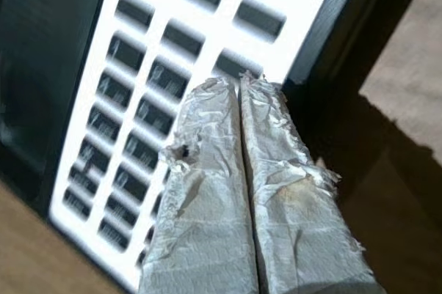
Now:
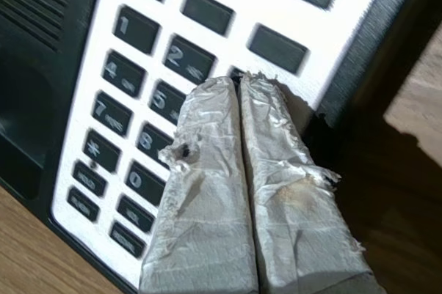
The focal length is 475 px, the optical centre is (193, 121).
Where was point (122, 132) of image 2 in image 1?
[112, 140]
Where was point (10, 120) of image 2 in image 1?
[16, 130]
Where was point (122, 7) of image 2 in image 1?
[117, 32]
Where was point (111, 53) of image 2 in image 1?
[105, 71]
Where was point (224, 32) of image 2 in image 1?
[197, 54]
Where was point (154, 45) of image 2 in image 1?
[141, 65]
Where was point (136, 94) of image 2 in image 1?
[124, 107]
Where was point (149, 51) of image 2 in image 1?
[136, 70]
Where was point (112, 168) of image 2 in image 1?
[103, 172]
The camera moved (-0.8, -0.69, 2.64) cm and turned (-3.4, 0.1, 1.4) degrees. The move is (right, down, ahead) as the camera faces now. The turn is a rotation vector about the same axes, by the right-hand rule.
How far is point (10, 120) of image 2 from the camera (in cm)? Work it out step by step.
Same point in image 1: (16, 130)
Lens distortion: small
With the camera's turn undone = (16, 130) rotated by (3.4, -0.1, -1.4) degrees = (15, 106)
Parallax in y = 106 - 120 = -14 px
Pixels from centre = 106 - 121 = -15 px
Depth = (focal length * move down - pixels from centre * move ahead) / parallax = (475 * (-0.69) - (-15) * 2.64) / (-14) = (-327.75 - (-39.6)) / (-14) = -288.15 / (-14) = 20.6 cm
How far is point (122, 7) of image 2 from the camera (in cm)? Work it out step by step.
Same point in image 1: (117, 32)
Lens distortion: small
With the camera's turn undone = (117, 32) rotated by (3.4, -0.1, -1.4) degrees = (113, 4)
Parallax in x = 113 - 122 = -9 px, too small to triangulate
Depth by eye ~ 14.3 cm
